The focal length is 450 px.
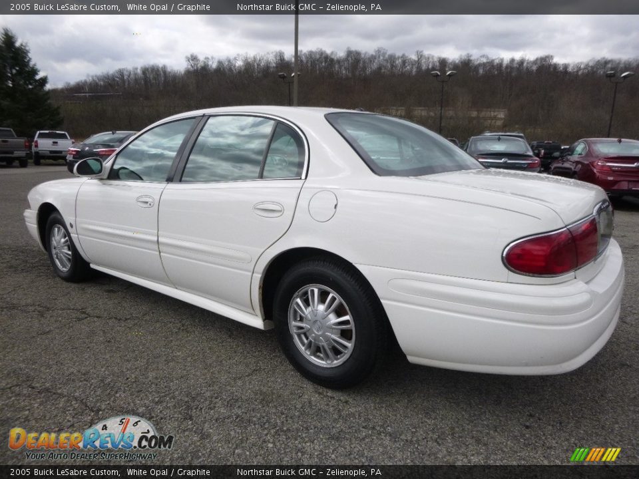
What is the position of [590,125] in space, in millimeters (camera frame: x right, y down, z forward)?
(30463, -12852, 51125)

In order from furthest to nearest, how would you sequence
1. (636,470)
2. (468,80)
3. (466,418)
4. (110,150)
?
(468,80) > (110,150) > (466,418) > (636,470)

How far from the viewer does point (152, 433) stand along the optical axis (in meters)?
2.07

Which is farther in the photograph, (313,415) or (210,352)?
(210,352)

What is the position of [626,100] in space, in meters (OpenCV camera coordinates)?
(36.24, -16.49, 53.69)

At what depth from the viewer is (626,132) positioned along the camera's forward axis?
4722 cm

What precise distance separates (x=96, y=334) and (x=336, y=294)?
1.82 m

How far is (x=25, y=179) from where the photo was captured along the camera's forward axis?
14.5 meters

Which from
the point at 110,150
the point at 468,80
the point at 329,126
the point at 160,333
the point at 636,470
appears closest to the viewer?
the point at 636,470

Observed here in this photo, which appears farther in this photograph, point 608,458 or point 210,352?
point 210,352

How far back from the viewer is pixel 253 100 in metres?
38.3

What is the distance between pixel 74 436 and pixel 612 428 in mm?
2441

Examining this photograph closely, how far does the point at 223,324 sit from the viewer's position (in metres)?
3.30

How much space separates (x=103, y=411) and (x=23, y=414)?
0.36m

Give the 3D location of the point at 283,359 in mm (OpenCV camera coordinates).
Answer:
(-222, 735, 2777)

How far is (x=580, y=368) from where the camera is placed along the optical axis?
2.64m

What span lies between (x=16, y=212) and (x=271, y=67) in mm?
33163

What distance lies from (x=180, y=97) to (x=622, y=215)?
135ft

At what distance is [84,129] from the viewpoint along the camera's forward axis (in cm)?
5050

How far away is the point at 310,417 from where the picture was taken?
2180 millimetres

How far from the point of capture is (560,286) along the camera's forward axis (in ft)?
6.10

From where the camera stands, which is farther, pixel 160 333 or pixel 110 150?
pixel 110 150

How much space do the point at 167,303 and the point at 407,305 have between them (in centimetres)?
236
